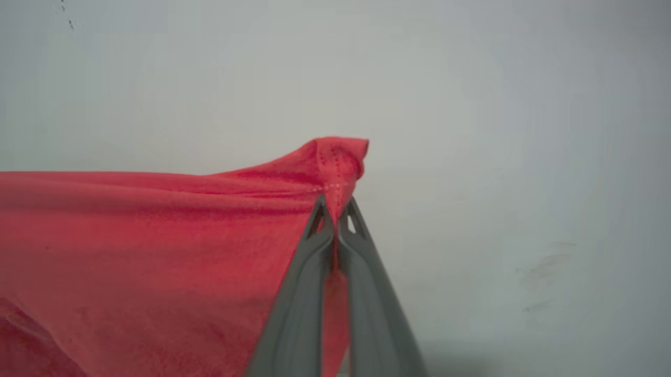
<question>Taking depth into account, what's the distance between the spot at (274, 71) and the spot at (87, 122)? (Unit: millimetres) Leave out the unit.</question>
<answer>284</answer>
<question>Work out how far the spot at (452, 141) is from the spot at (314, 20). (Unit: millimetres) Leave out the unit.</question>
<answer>283</answer>
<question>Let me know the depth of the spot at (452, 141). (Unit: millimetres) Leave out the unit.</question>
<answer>423</answer>
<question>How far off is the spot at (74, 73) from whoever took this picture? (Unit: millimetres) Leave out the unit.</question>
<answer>360</answer>
